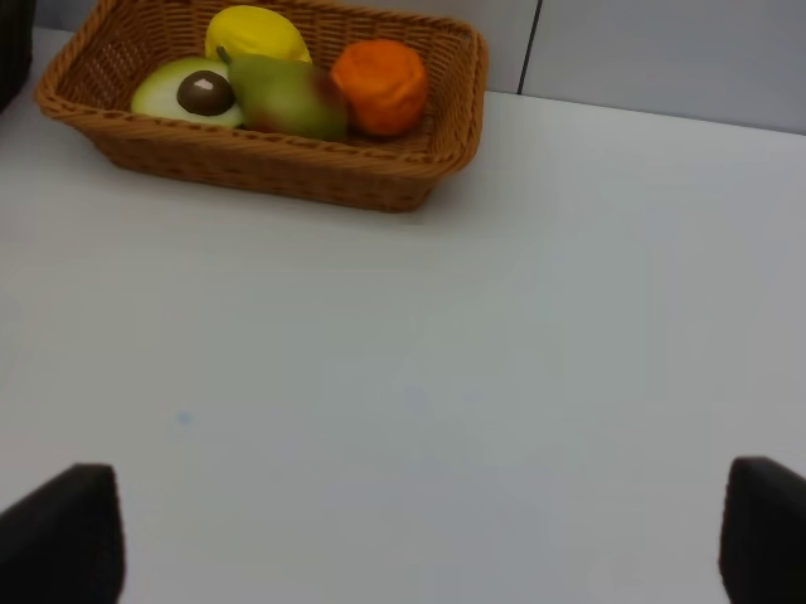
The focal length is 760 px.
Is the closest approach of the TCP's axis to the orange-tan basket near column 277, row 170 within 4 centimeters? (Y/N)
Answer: N
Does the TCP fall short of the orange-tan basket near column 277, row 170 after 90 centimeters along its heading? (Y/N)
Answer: N
